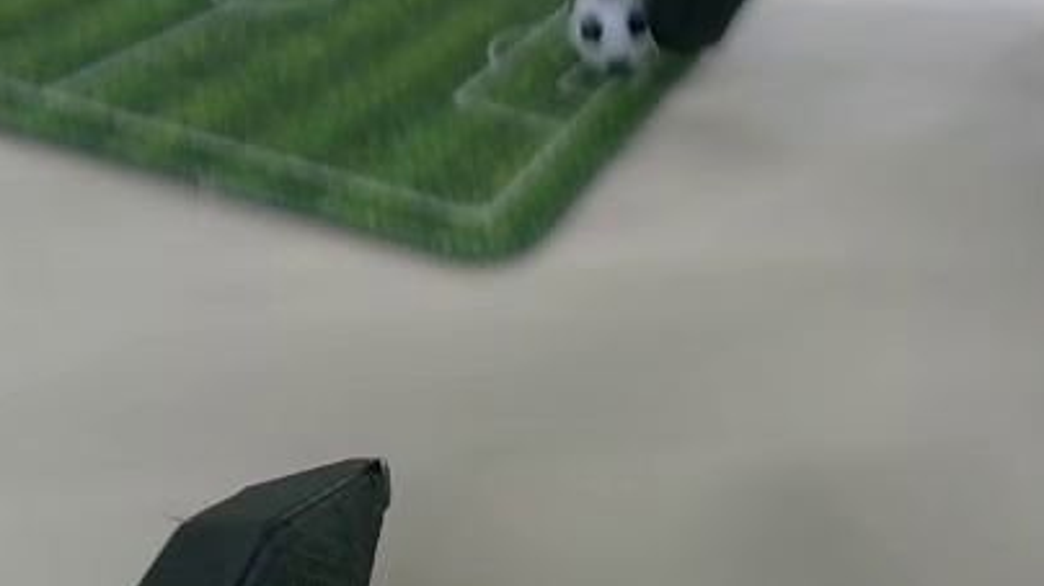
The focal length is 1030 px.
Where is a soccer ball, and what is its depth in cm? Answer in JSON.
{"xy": [611, 40], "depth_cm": 26.0}
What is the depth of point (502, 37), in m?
0.279
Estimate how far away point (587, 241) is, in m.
0.208
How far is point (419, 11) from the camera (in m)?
0.287
